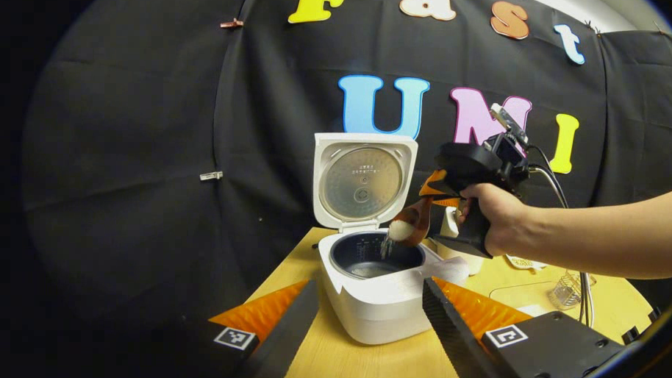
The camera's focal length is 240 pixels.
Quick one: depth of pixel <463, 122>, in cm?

Approximately 73.0 centimeters.

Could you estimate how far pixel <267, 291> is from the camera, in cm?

It's about 49.9 centimeters away.

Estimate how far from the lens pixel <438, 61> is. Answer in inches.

Roughly 26.6 inches from the viewpoint.

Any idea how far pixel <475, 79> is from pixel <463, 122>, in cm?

It comes to 20.0 centimeters.

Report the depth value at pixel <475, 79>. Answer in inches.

26.3 inches from the camera.

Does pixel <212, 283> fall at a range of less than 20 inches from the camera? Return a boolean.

False

